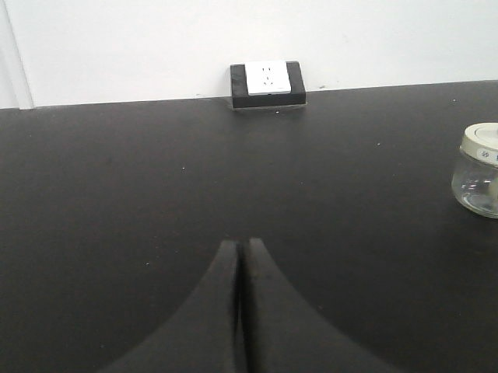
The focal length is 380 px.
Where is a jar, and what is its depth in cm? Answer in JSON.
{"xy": [477, 171], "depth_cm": 38.4}
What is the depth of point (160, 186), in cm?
48.3
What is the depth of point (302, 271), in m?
0.34
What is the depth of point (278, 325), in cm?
7.2
